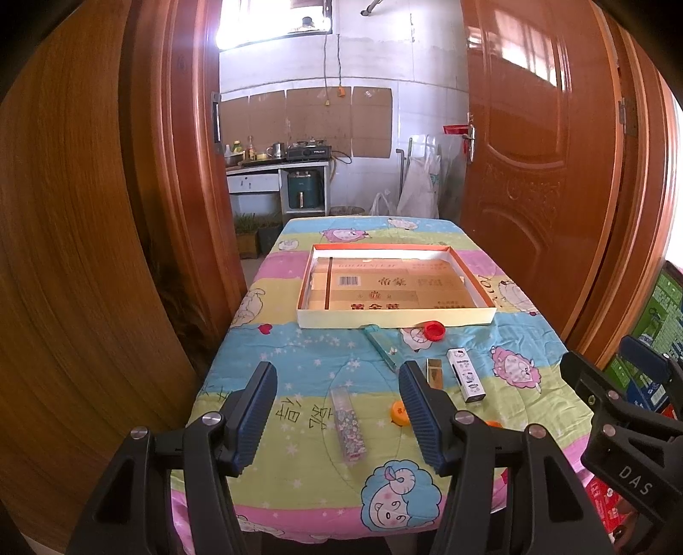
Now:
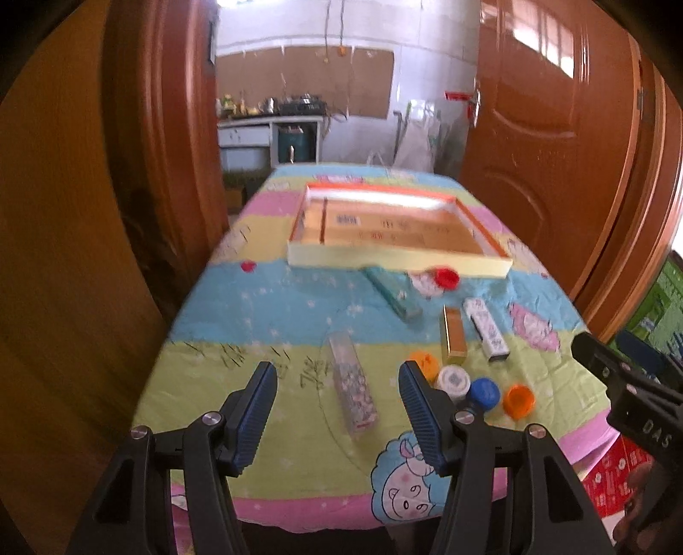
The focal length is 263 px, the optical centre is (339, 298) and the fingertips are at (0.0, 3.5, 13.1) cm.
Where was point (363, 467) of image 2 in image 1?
[355, 487]
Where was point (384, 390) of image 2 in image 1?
[373, 430]
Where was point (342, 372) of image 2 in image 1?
[340, 417]
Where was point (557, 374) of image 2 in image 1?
[534, 408]
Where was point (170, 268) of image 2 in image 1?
[200, 332]
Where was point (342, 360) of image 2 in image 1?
[341, 408]
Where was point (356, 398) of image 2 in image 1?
[349, 437]
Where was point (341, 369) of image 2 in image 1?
[339, 415]
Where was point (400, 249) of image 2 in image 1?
[394, 307]
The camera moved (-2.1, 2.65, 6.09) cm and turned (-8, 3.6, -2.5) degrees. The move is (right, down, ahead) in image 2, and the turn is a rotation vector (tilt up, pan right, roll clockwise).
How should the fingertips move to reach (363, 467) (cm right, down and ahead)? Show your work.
Same point in image 1: (355, 487)
Lens distortion: noticeable, but triangulation still works here
Corrected for the turn = (355, 487) rotated by (8, -3.6, 2.5) degrees = (331, 436)
Disparity in x = 331 - 363 = -32 px
Pixels from centre = 331 - 339 = -8 px
Depth = (focal length × move right - pixels from centre × move ahead) / disparity = (263 × (-2.1) - (-8) × 6.09) / (-32) = (-552.3 - (-48.72)) / (-32) = -503.58 / (-32) = 15.7 cm
Right of the camera ≈ 1.7 cm
Down from the camera ≈ 11.9 cm
From the fingertips = (right, down, depth) - fingertips = (1.7, 11.9, 15.7) - (0.0, 3.5, 13.1) = (1.7, 8.4, 2.6) cm
Between the fingers? no
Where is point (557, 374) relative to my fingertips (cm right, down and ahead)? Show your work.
Same point in image 1: (534, 408)
Lens distortion: too large to triangulate
Estimated depth ≈ 20.2 cm
Right of the camera ≈ 23.8 cm
Down from the camera ≈ 8.3 cm
From the fingertips = (right, down, depth) - fingertips = (23.8, 8.3, 20.2) - (0.0, 3.5, 13.1) = (23.8, 4.8, 7.1) cm
Between the fingers? no
